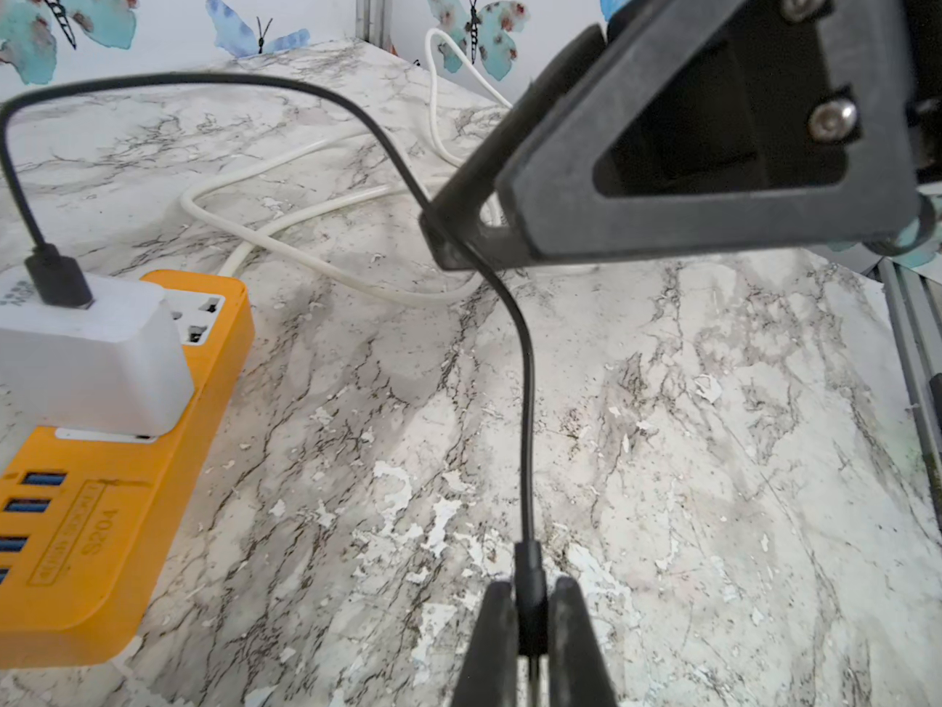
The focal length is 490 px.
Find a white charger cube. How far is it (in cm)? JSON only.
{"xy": [79, 352], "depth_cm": 16.0}
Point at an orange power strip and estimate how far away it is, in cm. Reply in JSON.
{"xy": [79, 543], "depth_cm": 16.1}
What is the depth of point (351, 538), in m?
0.213
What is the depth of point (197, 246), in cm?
31.0
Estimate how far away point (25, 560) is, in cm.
15.4
